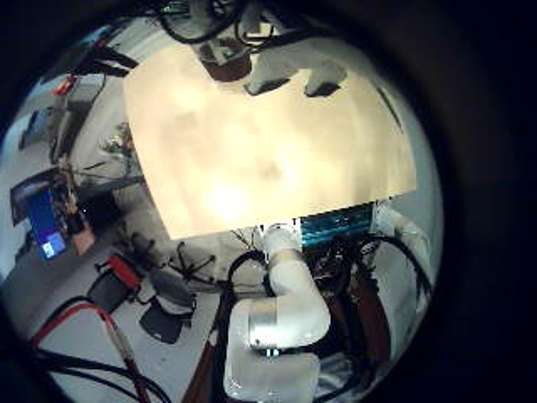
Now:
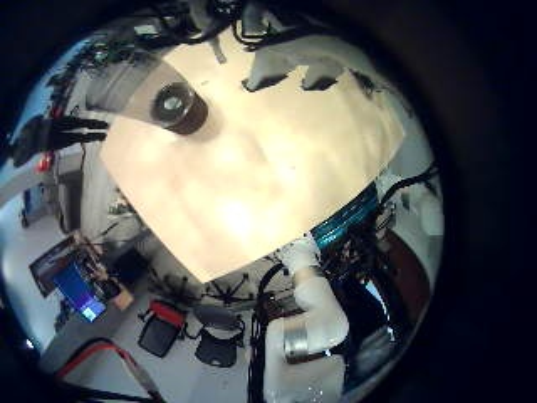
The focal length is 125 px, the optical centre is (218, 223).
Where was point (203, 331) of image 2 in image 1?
[154, 300]
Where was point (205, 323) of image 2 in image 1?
[159, 292]
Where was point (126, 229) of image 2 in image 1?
[112, 170]
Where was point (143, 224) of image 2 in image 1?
[132, 170]
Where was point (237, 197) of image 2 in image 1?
[245, 152]
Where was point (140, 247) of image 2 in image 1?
[118, 195]
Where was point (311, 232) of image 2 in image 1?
[300, 222]
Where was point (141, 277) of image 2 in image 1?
[110, 227]
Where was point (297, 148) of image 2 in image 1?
[319, 134]
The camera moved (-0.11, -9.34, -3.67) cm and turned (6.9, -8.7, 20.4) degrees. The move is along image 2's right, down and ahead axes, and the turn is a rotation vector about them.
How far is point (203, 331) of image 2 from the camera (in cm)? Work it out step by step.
In image 1: (154, 300)
Lens distortion: too large to triangulate
Depth by eye ≈ 119.2 cm
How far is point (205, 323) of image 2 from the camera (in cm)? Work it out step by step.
In image 1: (159, 292)
Lens distortion: too large to triangulate
Depth by eye ≈ 118.3 cm
